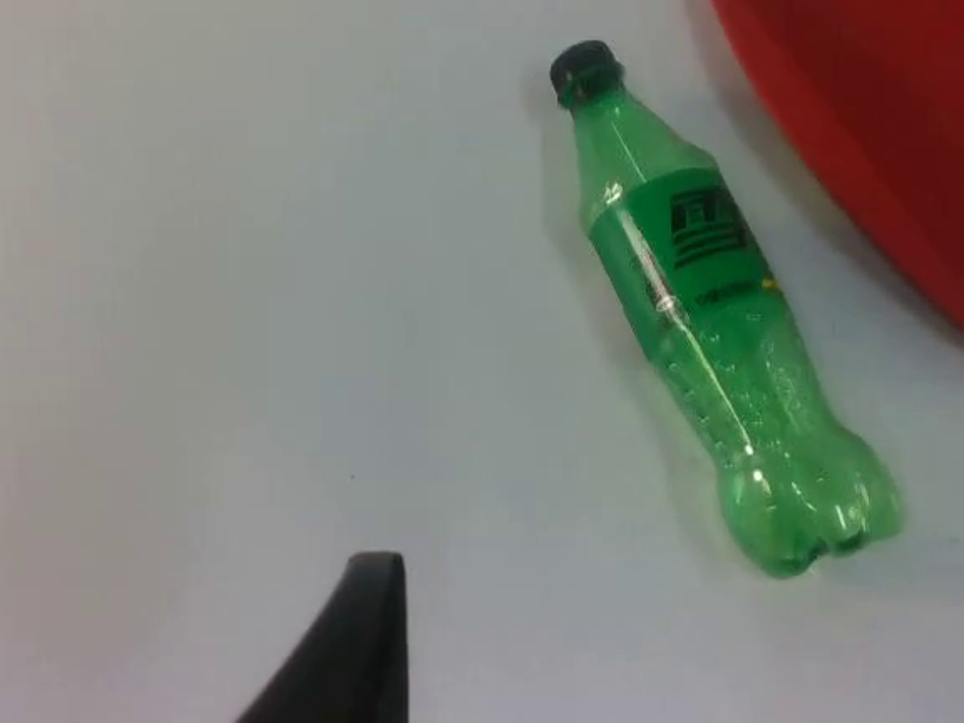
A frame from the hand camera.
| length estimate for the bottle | 236 mm |
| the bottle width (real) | 56 mm |
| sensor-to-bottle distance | 366 mm |
